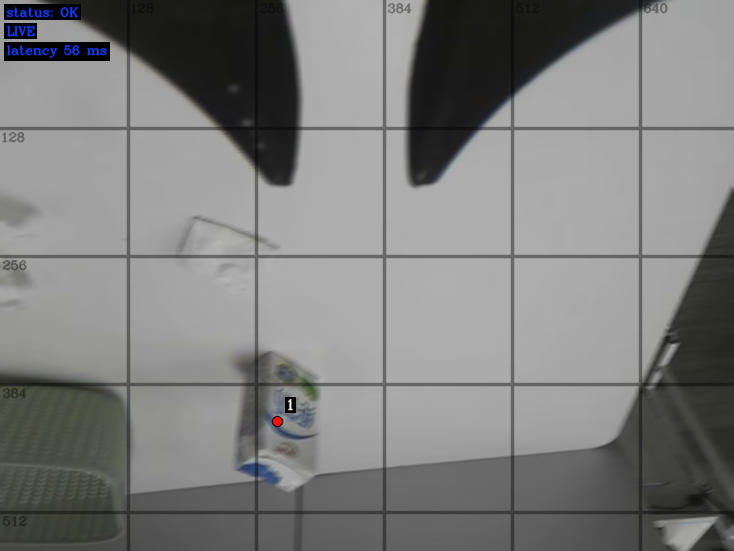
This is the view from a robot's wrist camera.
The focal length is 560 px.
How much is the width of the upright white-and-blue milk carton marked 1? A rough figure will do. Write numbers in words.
seven centimetres
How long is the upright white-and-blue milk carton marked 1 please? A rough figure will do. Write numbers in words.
eleven centimetres
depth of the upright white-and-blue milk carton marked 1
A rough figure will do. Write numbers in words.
forty-six centimetres
